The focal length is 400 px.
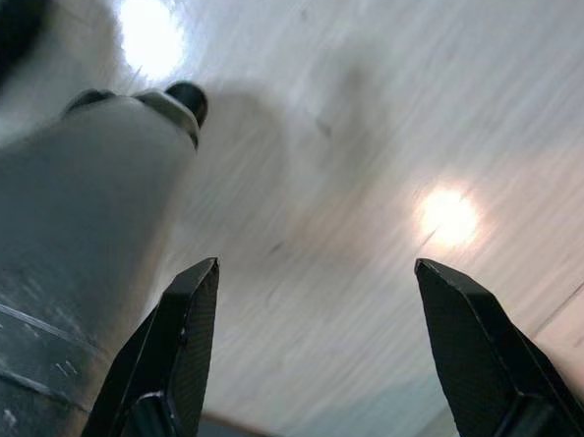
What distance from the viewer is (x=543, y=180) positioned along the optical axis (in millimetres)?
633

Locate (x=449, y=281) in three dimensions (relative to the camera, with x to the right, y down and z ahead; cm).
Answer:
(3.7, 1.5, 9.5)

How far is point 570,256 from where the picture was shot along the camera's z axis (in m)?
0.686

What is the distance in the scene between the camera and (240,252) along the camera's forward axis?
0.623m

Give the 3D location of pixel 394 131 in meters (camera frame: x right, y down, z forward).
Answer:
(0.148, -0.126, 0.576)

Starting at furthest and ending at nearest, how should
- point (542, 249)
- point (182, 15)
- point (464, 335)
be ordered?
point (542, 249), point (182, 15), point (464, 335)

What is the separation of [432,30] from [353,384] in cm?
61.0

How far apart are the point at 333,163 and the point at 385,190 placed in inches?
3.66

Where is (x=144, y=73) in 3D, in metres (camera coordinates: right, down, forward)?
(-0.193, -0.190, 0.515)

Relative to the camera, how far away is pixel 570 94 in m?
0.576

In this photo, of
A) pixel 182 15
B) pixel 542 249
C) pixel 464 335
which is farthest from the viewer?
pixel 542 249

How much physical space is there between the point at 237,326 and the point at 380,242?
27.7 cm

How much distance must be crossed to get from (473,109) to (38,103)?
591 millimetres

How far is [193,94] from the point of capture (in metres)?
0.509

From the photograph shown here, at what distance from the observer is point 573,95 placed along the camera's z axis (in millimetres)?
577

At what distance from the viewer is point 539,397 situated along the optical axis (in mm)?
67

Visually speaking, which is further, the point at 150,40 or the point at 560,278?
the point at 560,278

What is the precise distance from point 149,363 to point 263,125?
0.510m

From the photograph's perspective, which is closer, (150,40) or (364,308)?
(150,40)

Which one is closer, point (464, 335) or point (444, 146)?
point (464, 335)

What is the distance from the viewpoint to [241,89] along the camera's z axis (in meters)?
0.533

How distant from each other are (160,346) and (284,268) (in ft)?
1.876

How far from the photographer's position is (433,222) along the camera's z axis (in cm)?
64.0
